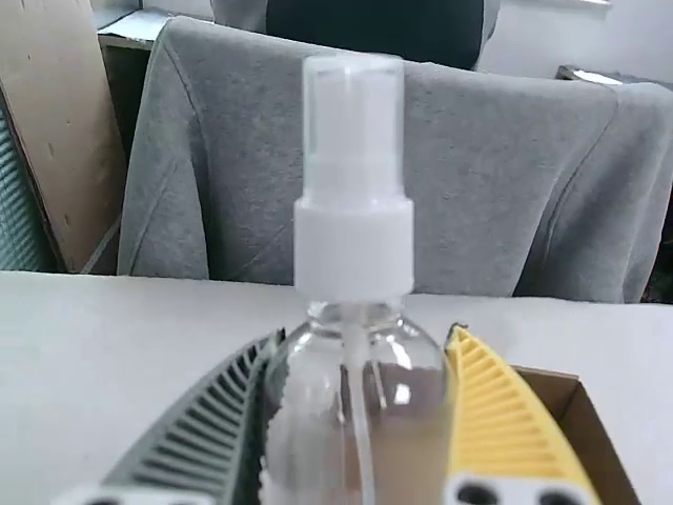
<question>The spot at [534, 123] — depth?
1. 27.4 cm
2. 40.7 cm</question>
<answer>2</answer>
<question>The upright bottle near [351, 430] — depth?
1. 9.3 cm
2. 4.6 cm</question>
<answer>1</answer>
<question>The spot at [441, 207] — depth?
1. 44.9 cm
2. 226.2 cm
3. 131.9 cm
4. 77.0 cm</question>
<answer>1</answer>
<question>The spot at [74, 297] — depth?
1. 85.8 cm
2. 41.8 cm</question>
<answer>2</answer>
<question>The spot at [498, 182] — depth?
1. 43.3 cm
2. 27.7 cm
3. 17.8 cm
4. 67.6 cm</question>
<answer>1</answer>
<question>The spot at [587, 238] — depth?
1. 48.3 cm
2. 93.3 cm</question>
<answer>1</answer>
